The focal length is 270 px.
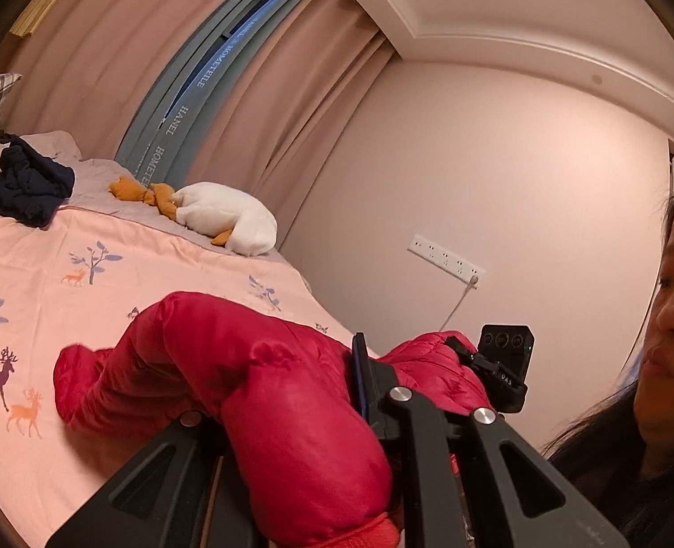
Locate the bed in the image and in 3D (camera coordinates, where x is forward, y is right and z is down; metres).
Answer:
(118, 273), at (0.520, -0.539, 0.000)

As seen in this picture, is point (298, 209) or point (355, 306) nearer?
point (355, 306)

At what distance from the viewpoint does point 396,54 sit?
1.72 meters

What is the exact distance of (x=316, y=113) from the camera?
5.343 feet

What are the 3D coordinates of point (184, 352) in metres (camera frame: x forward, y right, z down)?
(0.069, -0.044, 0.023)

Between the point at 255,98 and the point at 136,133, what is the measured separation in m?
0.72

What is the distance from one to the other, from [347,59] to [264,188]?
1.10 metres

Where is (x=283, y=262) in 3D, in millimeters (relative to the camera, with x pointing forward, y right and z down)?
(1237, -242, -54)

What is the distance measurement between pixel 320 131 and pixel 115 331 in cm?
178.2

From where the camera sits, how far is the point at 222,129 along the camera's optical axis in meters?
1.31

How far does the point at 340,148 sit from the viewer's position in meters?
1.85

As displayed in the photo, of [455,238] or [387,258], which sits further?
[387,258]

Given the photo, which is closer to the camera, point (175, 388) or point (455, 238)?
point (175, 388)

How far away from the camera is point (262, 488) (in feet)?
0.14

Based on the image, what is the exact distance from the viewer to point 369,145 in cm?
169.4

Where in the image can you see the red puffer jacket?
(260,385)

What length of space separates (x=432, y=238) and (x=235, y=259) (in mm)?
933

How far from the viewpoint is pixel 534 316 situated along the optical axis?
0.95 metres

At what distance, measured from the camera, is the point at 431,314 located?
1242mm
